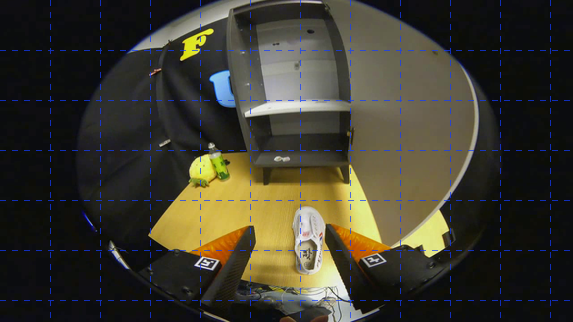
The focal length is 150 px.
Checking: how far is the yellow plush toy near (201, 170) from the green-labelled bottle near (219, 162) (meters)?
~0.115 m
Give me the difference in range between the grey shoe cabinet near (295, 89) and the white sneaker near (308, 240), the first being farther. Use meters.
~0.286 m
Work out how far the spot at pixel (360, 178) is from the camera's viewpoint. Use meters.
~0.373 m
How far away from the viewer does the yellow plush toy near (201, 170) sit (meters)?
~0.605 m
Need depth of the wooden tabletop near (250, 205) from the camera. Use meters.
~0.505 m
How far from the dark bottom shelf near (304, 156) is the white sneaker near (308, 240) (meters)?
~0.326 m
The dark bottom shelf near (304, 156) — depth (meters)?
~0.523 m
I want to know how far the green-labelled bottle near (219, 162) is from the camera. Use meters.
~0.594 m
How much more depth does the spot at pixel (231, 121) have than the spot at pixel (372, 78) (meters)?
~0.586 m
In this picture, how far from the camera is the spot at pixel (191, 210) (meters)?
~0.484 m
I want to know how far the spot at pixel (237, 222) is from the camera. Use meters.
~0.439 m
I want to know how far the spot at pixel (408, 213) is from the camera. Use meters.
~0.157 m
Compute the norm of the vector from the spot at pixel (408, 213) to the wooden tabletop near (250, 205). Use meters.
~0.481 m
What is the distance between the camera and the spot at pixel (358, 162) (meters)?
~0.376 m
